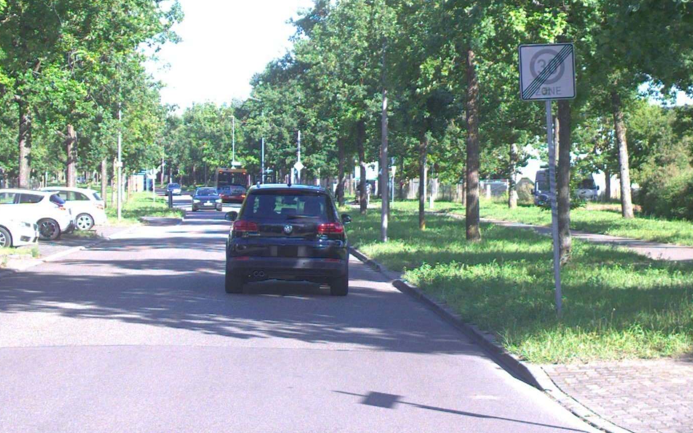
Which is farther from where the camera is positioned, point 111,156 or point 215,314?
point 111,156

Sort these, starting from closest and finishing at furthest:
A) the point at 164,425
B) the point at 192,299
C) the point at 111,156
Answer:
the point at 164,425 → the point at 192,299 → the point at 111,156

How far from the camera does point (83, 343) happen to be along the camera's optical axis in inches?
691

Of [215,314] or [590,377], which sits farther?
[215,314]

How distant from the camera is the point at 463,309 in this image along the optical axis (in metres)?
21.7

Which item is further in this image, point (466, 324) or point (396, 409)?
point (466, 324)

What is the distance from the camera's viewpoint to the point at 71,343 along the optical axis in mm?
17589

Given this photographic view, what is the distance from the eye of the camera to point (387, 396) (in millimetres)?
13559

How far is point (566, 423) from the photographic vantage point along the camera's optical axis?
1207 cm

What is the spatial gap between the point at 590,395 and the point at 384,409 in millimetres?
1927

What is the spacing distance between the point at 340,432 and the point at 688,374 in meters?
4.28

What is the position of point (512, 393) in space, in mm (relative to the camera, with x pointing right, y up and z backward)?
(1337, -1421, -13843)

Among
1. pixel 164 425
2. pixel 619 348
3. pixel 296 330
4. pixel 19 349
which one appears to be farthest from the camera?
pixel 296 330

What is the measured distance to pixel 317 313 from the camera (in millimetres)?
21819

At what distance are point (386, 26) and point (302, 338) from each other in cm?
2338

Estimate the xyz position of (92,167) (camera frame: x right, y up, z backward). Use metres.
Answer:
(-10.34, 2.00, -69.89)

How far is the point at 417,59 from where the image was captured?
43.9 metres

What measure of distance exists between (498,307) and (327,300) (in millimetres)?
4654

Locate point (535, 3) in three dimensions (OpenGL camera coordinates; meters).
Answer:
(3.07, 3.42, -27.71)

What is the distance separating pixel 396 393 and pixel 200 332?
219 inches

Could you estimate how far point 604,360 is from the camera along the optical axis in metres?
15.0

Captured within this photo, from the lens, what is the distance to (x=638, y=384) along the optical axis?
14085 mm

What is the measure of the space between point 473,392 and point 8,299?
12089mm
